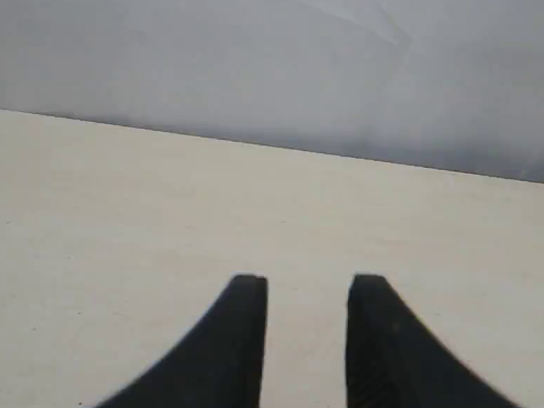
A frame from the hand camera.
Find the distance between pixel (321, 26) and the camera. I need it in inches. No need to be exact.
It's roughly 25 in from the lens.

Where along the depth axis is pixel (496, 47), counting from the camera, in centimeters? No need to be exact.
Approximately 63 cm.

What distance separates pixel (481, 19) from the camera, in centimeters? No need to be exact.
I'd estimate 62 cm.

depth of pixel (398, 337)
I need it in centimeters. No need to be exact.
Close to 9 cm.

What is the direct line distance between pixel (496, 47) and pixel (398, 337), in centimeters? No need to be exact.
approx 61 cm

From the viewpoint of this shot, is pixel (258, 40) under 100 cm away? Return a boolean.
True

